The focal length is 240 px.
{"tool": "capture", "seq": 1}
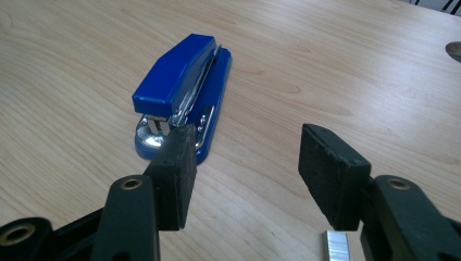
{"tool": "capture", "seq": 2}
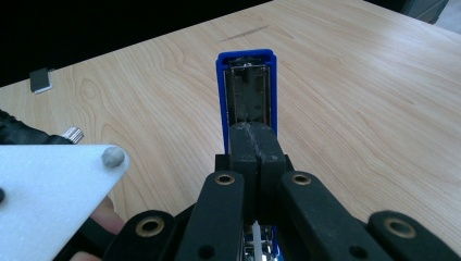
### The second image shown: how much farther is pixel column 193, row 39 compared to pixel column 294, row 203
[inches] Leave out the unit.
11.5

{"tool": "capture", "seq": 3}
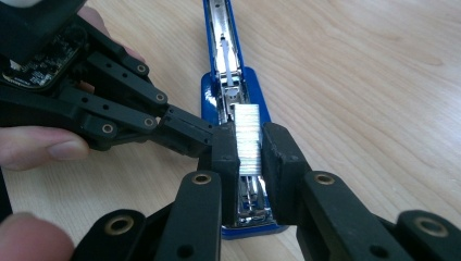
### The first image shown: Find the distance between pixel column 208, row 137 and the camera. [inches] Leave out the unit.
7.1

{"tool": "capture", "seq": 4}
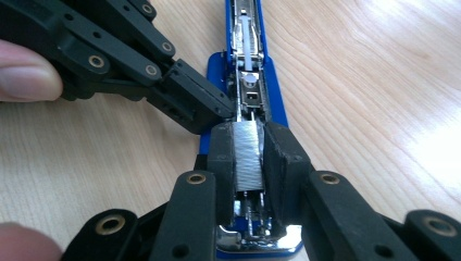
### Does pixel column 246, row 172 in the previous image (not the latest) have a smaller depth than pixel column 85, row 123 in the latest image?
yes

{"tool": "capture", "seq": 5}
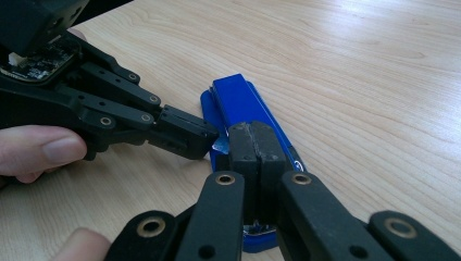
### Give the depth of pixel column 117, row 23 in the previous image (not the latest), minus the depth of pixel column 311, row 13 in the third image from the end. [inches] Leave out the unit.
-5.7

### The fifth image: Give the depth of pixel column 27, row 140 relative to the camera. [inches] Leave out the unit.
4.2

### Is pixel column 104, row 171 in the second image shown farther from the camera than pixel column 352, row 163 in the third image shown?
no

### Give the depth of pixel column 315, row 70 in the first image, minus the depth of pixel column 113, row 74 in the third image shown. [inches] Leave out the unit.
4.3

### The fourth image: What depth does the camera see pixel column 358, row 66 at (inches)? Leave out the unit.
7.6

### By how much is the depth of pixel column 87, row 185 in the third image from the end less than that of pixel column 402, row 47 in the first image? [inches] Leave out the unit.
3.6

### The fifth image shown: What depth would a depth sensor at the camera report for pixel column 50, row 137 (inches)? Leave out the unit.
4.3

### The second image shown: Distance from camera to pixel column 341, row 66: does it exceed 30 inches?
no

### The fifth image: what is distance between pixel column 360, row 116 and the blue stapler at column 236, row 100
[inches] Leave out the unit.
3.9

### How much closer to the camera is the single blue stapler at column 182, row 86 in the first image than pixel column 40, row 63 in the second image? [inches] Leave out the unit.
9.8

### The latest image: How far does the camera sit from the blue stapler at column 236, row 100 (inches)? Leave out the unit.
6.6

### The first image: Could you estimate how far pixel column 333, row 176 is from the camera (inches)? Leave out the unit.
3.0

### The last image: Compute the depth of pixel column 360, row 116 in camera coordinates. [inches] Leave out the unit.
7.2

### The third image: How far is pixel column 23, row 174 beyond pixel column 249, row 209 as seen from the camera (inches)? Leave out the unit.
1.6

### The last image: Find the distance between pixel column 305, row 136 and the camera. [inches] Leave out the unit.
6.9

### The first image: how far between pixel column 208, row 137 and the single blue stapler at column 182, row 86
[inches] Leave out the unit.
1.9

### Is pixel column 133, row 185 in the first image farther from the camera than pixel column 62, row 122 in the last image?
no

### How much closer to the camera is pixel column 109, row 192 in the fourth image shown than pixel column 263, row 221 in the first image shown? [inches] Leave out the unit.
1.0

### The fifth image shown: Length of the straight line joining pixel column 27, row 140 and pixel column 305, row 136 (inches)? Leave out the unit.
6.5

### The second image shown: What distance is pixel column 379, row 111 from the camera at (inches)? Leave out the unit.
9.5

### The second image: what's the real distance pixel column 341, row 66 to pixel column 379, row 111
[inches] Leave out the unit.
3.2

